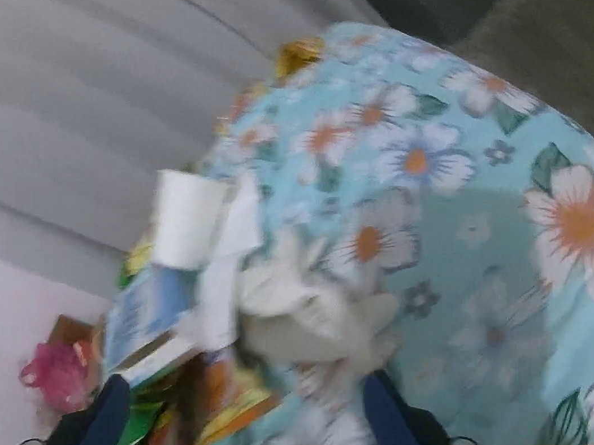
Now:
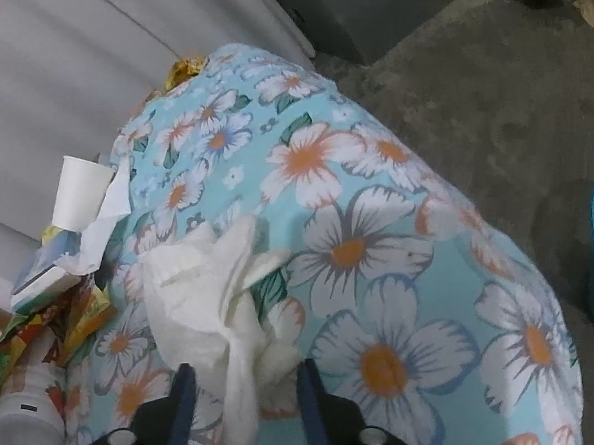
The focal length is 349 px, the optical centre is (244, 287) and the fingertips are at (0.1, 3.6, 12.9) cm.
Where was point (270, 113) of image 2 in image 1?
[492, 131]
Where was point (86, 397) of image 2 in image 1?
out of view
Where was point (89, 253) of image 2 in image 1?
[217, 311]
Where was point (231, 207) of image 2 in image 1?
[489, 286]
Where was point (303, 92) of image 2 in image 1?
[524, 105]
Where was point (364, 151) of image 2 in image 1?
out of view
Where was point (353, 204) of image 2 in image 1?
out of view
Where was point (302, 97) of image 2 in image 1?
[528, 114]
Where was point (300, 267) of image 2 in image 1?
out of view
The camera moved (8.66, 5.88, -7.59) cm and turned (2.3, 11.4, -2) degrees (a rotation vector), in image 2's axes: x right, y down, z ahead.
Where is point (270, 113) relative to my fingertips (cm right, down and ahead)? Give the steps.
In image 1: (492, 131)
Lens distortion: too large to triangulate
Depth by eye: about 24.0 cm
Right of the camera: about 1.9 cm
Down from the camera: about -13.2 cm
Offset = (right, down, depth) - fingertips = (1.9, -13.2, 24.0) - (0.1, 3.6, 12.9) = (1.8, -16.8, 11.1) cm
Between the fingers? no
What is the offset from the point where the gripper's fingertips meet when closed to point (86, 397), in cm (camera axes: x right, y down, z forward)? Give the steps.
In image 1: out of view, so can't triangulate
Depth by eye: about 24.5 cm
Right of the camera: about -12.5 cm
Down from the camera: about 8.7 cm
Offset = (right, down, depth) - fingertips = (-12.5, 8.7, 24.5) - (0.1, 3.6, 12.9) = (-12.6, 5.1, 11.6) cm
Between the fingers? no
